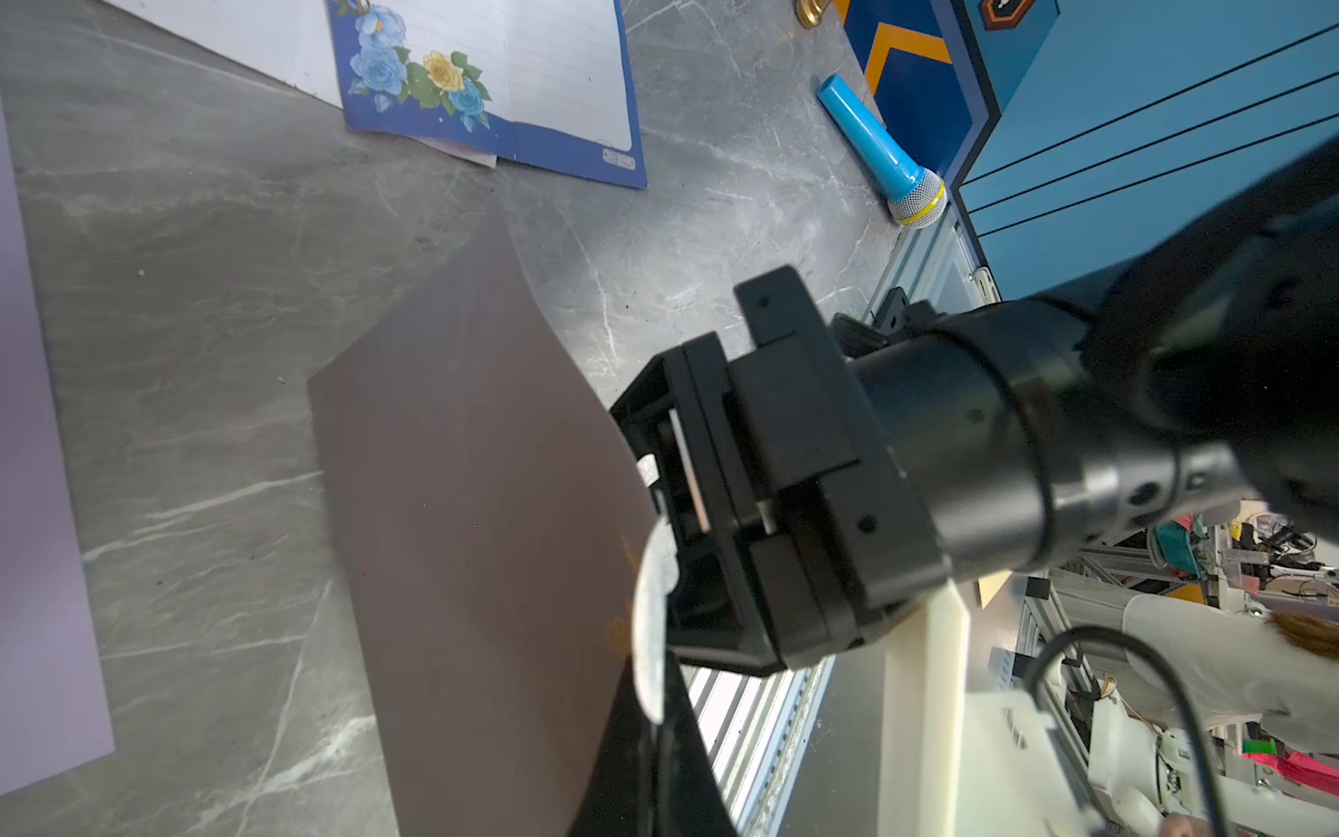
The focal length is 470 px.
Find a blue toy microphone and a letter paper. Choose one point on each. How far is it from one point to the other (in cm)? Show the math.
Blue toy microphone: pixel (880, 155), depth ~ 45.5 cm
Letter paper: pixel (492, 79), depth ~ 24.8 cm
Difference in the image plane ~ 31.3 cm
Depth difference = 45.5 - 24.8 = 20.7 cm
Straight-line distance = sqrt(difference in the image plane**2 + depth difference**2) = sqrt(31.3**2 + 20.7**2) = 37.5 cm
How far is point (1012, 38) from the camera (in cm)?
47.7
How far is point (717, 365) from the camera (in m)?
0.116
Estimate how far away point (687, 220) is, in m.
0.327
